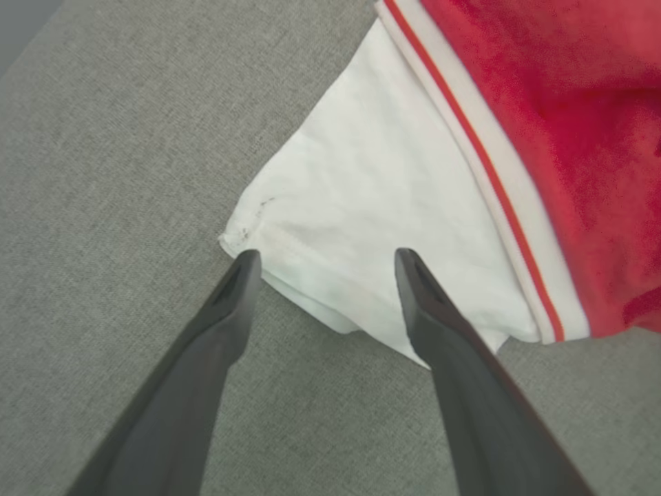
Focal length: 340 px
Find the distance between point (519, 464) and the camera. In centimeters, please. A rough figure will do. About 5 centimeters.
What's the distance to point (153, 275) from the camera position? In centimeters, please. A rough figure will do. About 14 centimeters.
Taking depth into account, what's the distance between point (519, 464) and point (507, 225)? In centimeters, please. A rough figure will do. About 11 centimeters.
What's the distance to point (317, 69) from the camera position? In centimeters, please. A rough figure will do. About 15 centimeters.
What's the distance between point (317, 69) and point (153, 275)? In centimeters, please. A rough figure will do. About 12 centimeters.
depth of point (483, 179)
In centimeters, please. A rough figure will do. About 14 centimeters.
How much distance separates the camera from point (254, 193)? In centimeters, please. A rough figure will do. About 14 centimeters.
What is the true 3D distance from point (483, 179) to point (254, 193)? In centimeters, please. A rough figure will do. About 10 centimeters.
